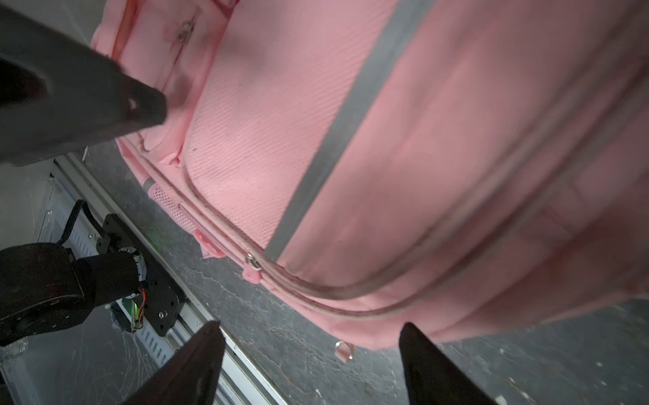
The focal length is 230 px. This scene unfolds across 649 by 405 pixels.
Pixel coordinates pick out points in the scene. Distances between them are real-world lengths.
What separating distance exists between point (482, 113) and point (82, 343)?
64.2cm

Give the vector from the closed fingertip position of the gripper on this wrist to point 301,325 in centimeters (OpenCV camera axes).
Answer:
(-1.1, 7.4, 15.1)

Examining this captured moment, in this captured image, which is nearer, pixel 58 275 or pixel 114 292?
pixel 58 275

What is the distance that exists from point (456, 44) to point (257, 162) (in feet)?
0.32

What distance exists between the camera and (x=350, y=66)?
93 mm

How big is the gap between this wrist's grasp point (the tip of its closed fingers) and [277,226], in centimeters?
5.3

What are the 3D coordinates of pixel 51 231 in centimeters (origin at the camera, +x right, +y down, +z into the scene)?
(-52.4, 5.4, 45.5)

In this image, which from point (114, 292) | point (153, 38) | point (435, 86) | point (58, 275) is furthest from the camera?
point (114, 292)

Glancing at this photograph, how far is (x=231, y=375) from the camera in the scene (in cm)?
28.3

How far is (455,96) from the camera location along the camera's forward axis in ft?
0.28

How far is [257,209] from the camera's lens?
0.426 feet

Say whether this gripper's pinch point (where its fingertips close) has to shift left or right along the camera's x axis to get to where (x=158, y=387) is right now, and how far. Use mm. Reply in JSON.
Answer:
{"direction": "left", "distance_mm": 41}

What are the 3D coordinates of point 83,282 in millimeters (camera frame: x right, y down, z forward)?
(-269, 88, 267)

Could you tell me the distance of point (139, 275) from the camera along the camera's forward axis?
322mm

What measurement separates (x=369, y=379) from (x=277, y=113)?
0.24m

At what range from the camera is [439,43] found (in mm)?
82

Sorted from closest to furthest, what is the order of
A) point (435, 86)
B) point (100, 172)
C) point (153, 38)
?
point (435, 86) < point (153, 38) < point (100, 172)

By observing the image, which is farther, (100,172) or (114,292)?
(100,172)

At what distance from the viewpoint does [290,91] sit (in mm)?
105

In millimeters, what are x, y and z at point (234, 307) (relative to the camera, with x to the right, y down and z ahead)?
(-97, 122, 280)

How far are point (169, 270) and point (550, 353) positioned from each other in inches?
16.22

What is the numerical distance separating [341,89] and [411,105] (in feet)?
0.09

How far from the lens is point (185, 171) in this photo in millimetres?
140

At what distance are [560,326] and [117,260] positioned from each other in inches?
18.47

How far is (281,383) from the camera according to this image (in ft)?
0.84

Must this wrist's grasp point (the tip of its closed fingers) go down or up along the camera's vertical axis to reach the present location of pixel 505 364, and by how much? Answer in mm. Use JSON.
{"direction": "down", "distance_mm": 68}

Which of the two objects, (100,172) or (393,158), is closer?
(393,158)
